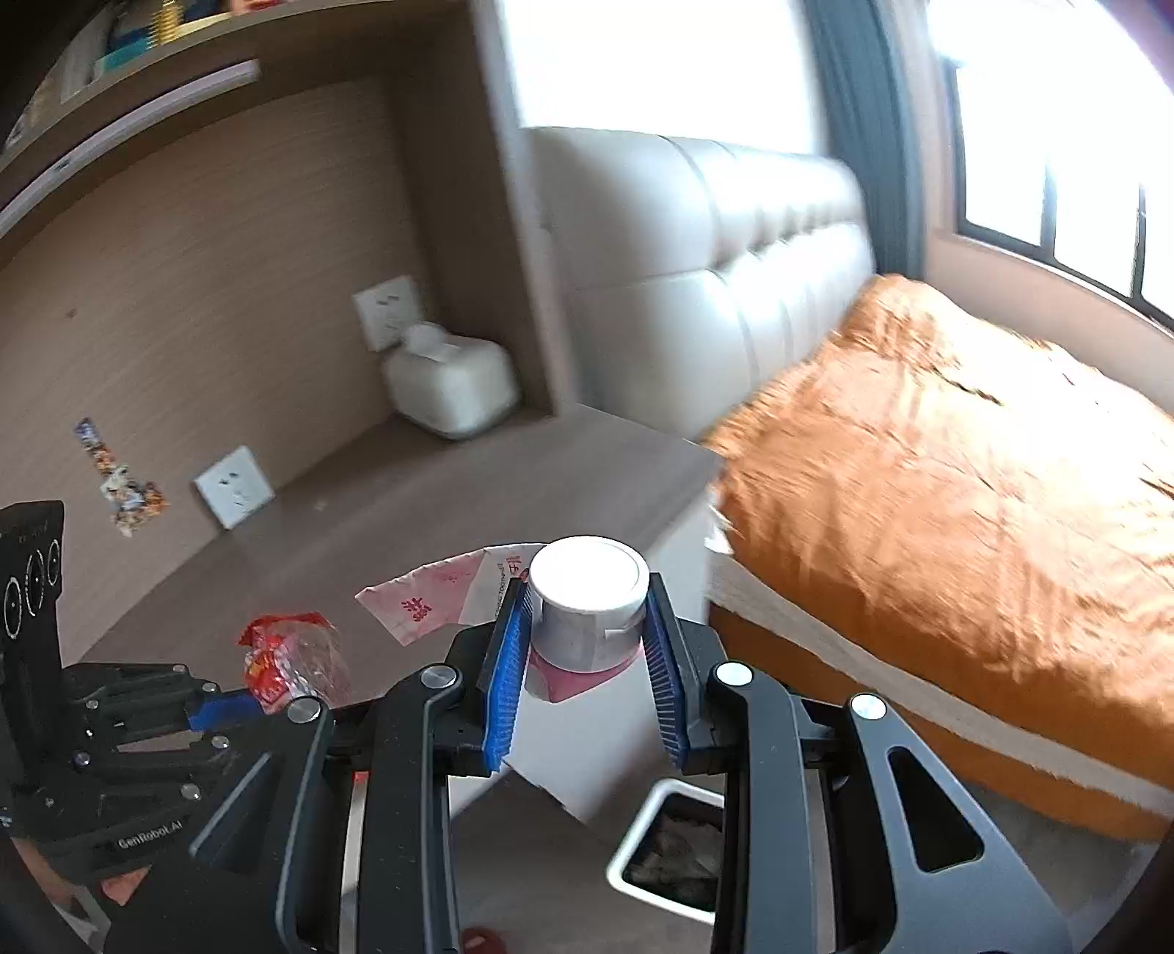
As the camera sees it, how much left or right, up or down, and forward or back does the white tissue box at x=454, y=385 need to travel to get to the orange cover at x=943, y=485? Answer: Right 83.5 cm / down 11.2 cm / forward 19.3 cm.
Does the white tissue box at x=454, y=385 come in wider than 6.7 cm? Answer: Yes.
